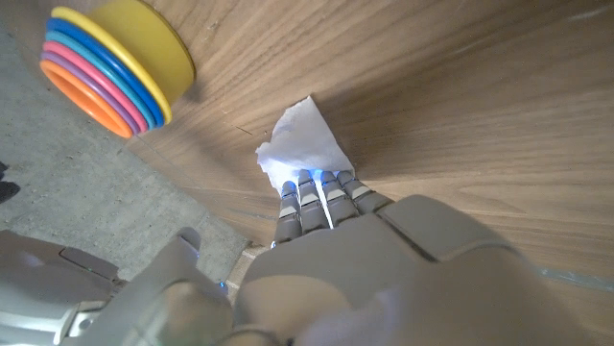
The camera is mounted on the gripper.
Input: Please report the distance between the lens and point [483, 182].
Output: roughly 135 mm
Input: I need the actual distance from point [79, 33] to point [483, 182], not the on-screen one.
Output: roughly 258 mm
Input: Work out how far point [402, 175] is from the camera's viewpoint.
Output: roughly 166 mm
Input: How far away does point [381, 131] sit from the point where this was shot?
Output: roughly 144 mm
Input: In this photo, does point [52, 70] lie less than 61 mm from the point the shot was taken from? Return a boolean.
Output: false
Input: Tell me the distance between the camera and point [323, 91].
Output: roughly 142 mm
